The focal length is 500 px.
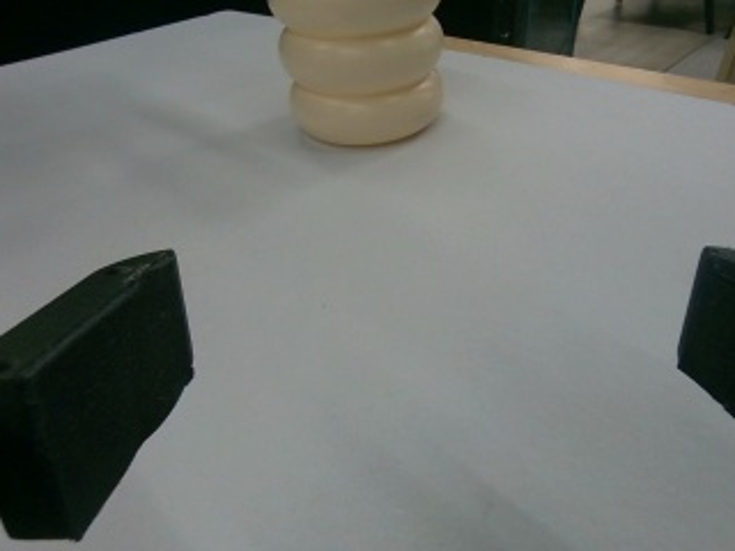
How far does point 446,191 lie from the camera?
0.27 metres

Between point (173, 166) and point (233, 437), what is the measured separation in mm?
214

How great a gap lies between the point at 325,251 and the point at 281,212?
4.5 centimetres

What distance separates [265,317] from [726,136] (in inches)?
11.32

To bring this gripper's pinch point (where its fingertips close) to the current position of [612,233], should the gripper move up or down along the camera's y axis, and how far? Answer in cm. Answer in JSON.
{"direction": "up", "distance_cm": 2.6}

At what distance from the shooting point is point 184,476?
15.5cm

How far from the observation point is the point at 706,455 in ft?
0.46

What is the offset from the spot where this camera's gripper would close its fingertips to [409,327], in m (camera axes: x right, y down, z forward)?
(0.001, 0.014, 0.081)

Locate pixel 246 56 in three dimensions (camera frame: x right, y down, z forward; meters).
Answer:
(-0.117, -0.215, 0.495)

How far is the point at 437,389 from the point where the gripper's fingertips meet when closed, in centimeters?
6.6

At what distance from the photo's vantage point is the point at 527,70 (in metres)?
0.40

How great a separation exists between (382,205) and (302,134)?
0.11 meters

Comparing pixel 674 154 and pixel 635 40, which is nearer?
pixel 674 154

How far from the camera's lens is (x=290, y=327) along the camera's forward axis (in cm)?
20.0

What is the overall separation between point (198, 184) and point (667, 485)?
10.64 inches

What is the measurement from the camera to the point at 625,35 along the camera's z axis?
280.0cm

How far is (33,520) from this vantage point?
0.06 m

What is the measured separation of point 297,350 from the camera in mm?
190

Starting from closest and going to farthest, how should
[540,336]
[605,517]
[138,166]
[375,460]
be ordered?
1. [605,517]
2. [375,460]
3. [540,336]
4. [138,166]

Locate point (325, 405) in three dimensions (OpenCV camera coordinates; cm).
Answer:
(-1.4, 4.4, 16.9)

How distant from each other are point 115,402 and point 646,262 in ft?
0.68

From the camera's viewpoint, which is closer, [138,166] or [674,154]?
[674,154]

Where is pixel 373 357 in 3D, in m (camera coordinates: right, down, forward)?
(0.002, 0.030, 0.183)

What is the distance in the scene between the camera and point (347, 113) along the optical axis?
29.9cm

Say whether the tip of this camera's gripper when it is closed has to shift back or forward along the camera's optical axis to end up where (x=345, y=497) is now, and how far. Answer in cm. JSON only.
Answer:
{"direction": "forward", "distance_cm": 3.2}

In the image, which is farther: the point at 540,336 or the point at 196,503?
the point at 540,336

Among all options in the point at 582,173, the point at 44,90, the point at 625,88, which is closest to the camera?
the point at 582,173
